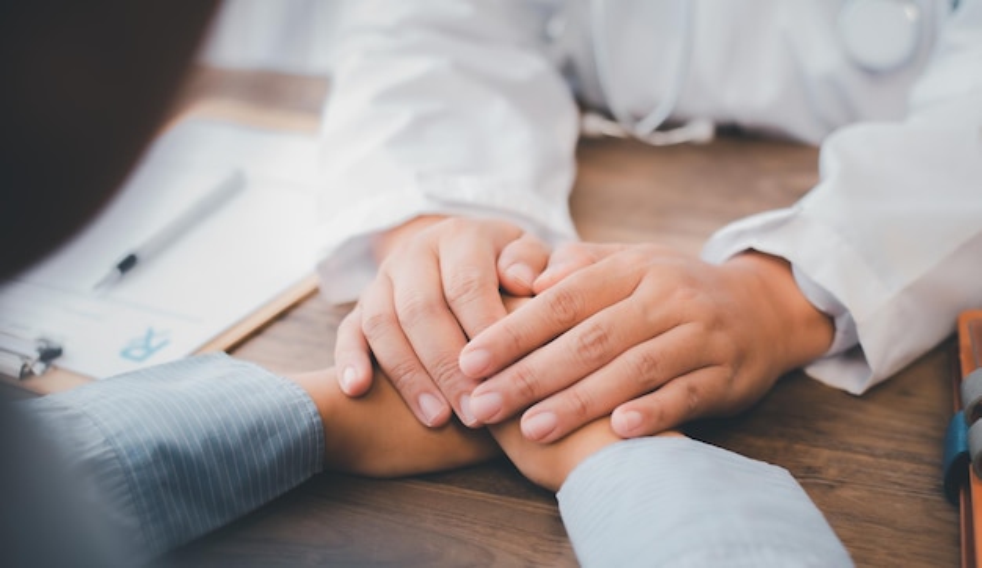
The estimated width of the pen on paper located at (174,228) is 1.1 cm.
